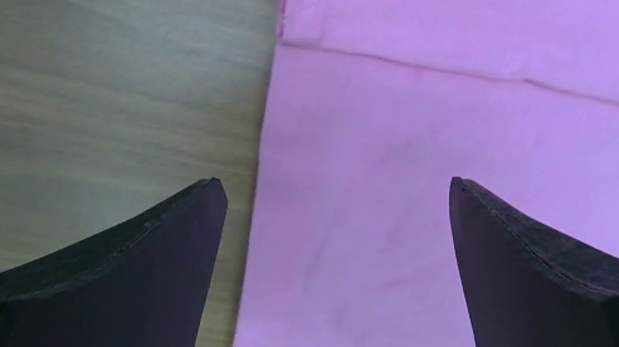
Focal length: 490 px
how far away is the pink cloth at <501, 22> from the camera in this shot
Measure in inches. A rough figure will do. About 9 in.
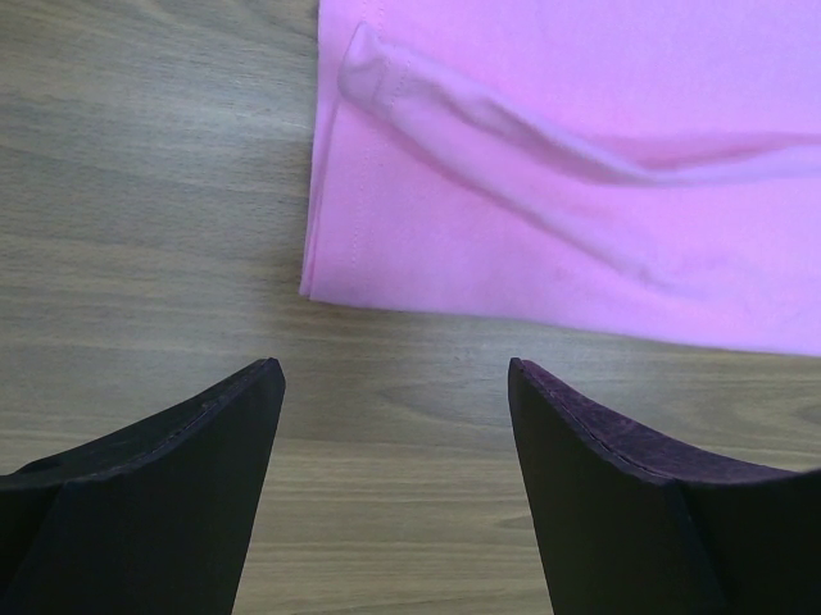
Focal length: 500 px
how far away is the pink cloth at <599, 165> from the camera in this shot
Measure in inches. A rough figure will do. About 8 in.
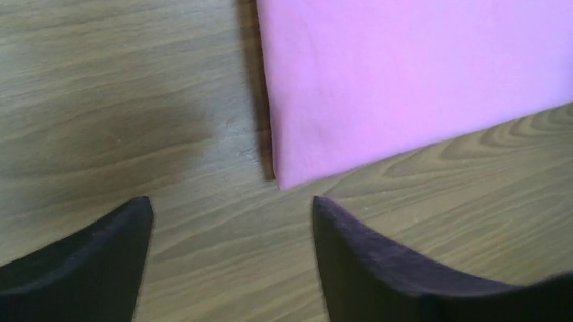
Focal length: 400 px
how far away is the pink cloth at <416, 26> from the camera in this shot
Measure in inches. A rough figure will do. About 8 in.
